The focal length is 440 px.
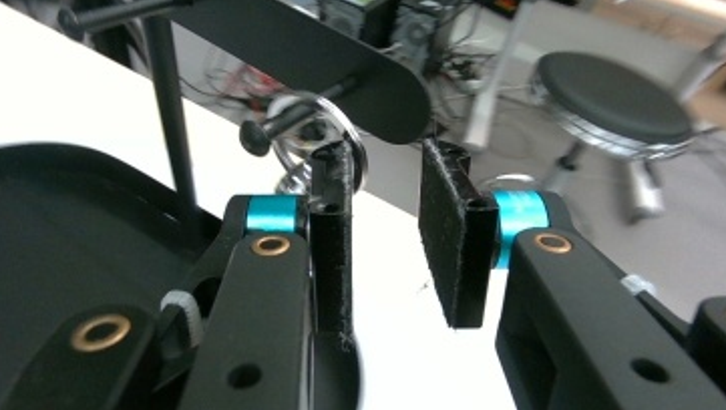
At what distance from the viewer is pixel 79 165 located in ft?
0.975

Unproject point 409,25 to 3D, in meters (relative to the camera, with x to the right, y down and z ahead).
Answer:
(0.155, -0.608, 1.474)

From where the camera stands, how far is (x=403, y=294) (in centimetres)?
29.6

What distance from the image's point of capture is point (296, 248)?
74 millimetres

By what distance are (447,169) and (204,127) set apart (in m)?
0.317

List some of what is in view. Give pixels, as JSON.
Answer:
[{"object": "metal key ring", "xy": [316, 131]}, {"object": "peg", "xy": [258, 135]}]

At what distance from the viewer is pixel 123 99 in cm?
37.0

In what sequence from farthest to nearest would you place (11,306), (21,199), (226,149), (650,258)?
(650,258)
(226,149)
(21,199)
(11,306)

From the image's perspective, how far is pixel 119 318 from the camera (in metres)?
0.060

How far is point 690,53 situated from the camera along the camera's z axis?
1.600 m

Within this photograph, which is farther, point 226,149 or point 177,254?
point 226,149

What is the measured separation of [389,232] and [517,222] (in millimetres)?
248

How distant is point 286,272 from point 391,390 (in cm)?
20.7

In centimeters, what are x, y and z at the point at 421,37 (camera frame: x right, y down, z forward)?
(19.7, -57.1, 148.6)

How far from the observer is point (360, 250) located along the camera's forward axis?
0.316m

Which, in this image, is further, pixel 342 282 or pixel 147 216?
pixel 147 216

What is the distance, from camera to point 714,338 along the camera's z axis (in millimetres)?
60

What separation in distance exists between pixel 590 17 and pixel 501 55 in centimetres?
41.0
